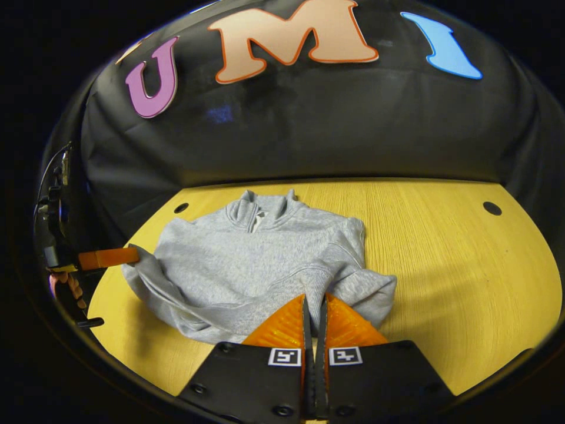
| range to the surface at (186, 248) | 318 millimetres. |
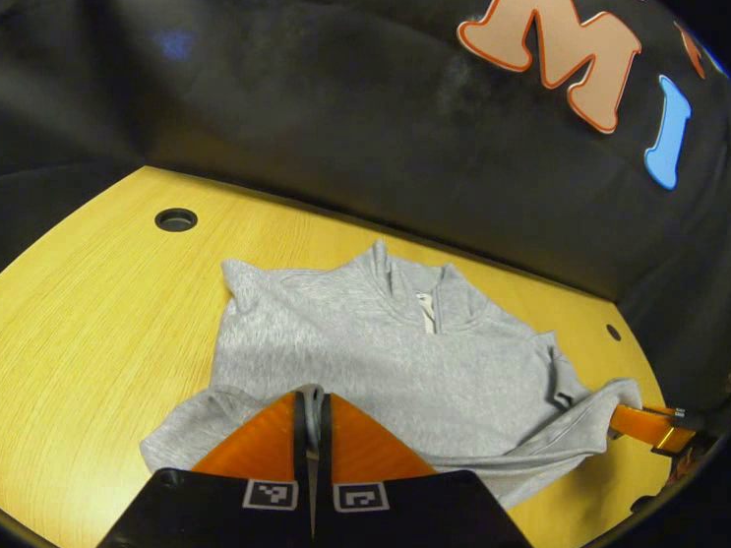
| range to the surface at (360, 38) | 260 millimetres. |
